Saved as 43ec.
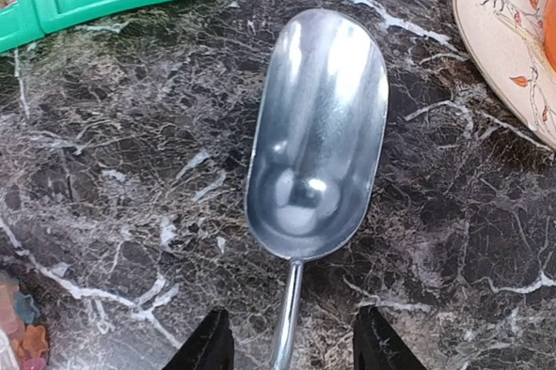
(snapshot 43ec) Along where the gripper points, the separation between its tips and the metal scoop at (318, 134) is 2.8 in.
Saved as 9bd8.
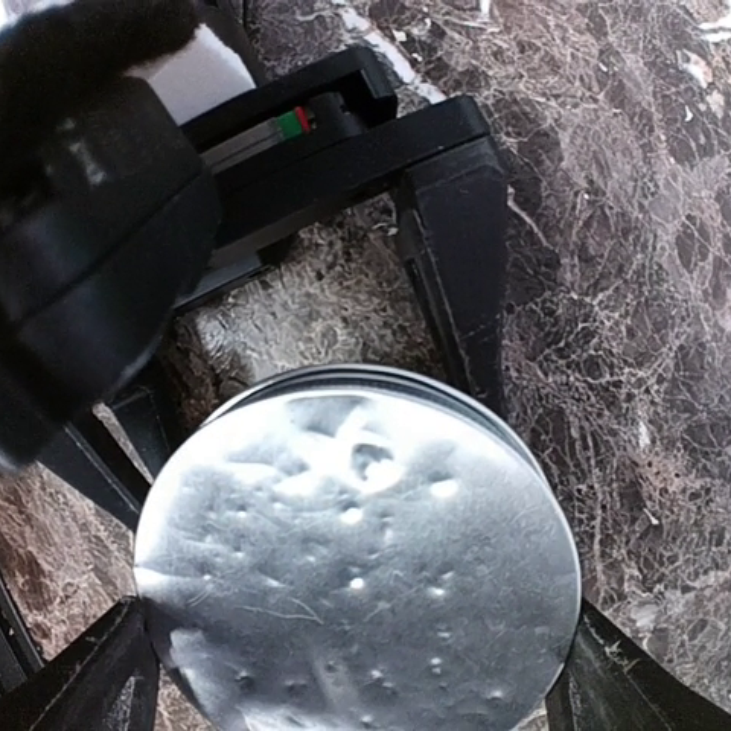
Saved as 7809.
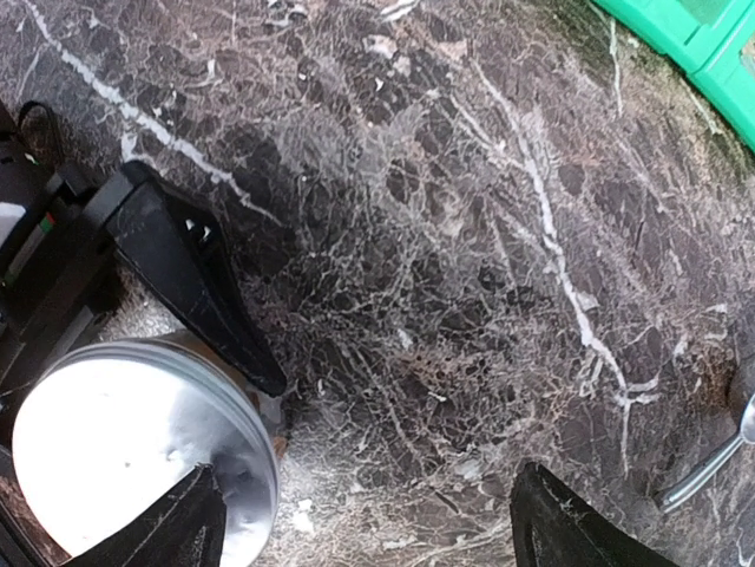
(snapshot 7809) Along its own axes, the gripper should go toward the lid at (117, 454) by 2.7 in to the left and 0.3 in up.
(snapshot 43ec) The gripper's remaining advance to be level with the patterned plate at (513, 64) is 6.5 in.
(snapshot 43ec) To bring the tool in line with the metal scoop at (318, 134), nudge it right.
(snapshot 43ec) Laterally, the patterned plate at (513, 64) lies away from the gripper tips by 7.1 in to the right.
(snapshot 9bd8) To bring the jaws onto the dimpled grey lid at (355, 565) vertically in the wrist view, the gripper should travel 0.9 in up.
